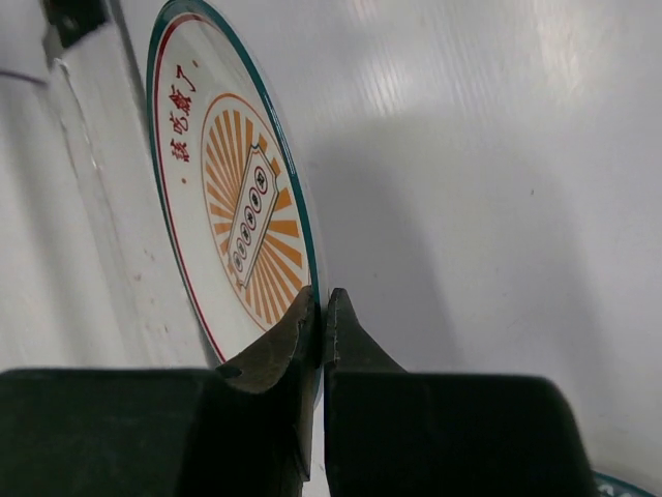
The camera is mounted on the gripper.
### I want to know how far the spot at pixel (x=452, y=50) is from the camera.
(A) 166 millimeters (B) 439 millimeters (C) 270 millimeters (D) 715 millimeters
C

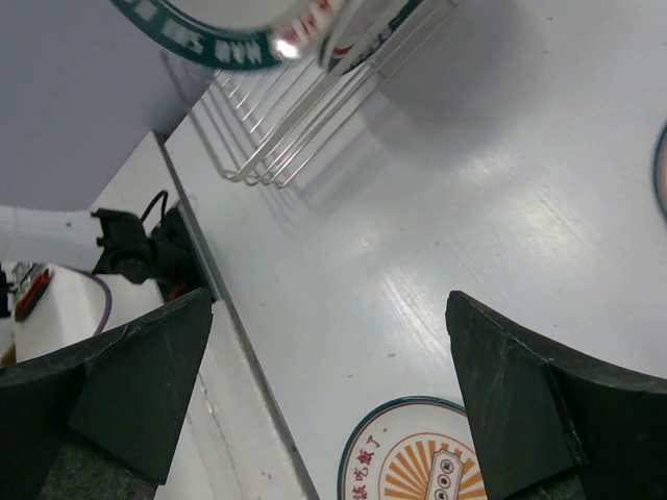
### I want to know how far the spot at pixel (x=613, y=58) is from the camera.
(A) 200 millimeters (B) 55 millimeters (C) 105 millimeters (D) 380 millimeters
D

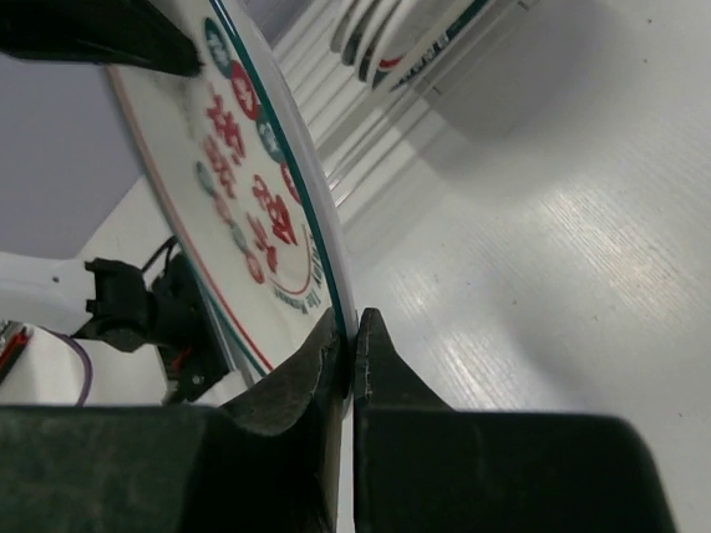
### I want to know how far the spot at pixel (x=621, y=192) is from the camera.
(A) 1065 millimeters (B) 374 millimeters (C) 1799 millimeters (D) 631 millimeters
B

